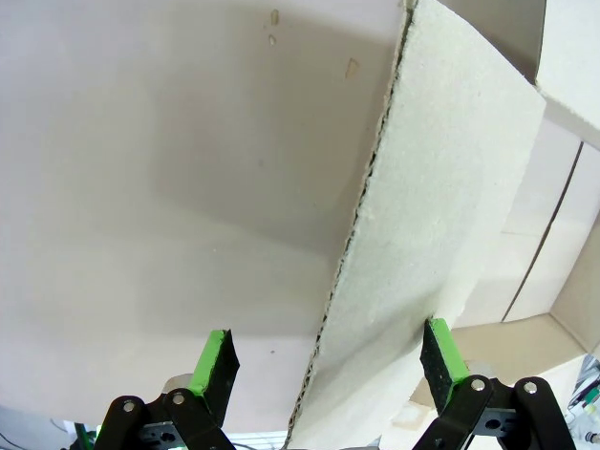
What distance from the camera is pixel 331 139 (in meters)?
0.224

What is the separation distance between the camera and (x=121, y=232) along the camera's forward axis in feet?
0.722

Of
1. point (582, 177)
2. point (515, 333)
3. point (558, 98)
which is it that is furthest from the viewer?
point (515, 333)

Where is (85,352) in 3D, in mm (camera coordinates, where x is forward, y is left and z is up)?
(260, 196, -115)

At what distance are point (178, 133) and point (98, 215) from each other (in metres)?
0.081

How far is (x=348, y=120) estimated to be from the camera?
221 millimetres

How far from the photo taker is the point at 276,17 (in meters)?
0.180

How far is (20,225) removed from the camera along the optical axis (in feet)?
0.643

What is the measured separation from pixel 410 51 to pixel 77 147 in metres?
0.202

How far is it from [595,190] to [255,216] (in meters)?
0.410

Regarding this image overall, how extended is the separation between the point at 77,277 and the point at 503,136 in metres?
0.283

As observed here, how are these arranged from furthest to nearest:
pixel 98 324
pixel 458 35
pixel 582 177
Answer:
pixel 582 177
pixel 98 324
pixel 458 35

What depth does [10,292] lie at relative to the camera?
0.709 ft

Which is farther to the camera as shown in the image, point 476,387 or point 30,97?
point 30,97

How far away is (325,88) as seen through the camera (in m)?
0.207

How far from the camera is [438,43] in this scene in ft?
0.254

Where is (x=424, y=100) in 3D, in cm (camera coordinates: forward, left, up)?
(8.3, -3.2, 3.2)

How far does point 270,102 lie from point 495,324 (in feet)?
1.218

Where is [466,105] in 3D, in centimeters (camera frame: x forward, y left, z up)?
(9.3, -5.1, 3.6)

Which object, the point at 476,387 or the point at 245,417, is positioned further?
the point at 245,417

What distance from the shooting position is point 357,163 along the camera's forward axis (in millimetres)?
237

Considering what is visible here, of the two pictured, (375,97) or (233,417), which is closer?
(375,97)

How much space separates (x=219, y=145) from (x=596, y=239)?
0.473 m
